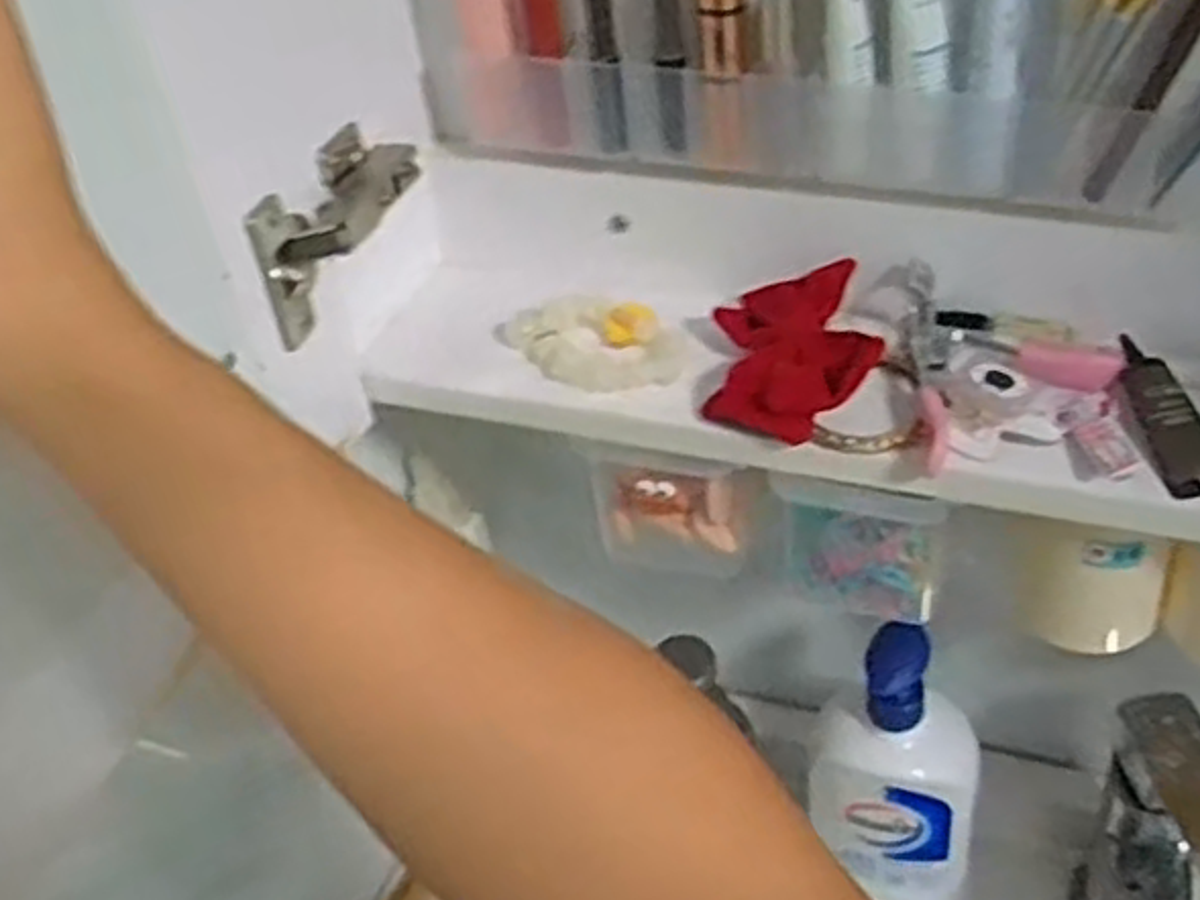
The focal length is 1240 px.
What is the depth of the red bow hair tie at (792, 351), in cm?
50.6
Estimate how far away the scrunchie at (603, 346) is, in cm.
53.8
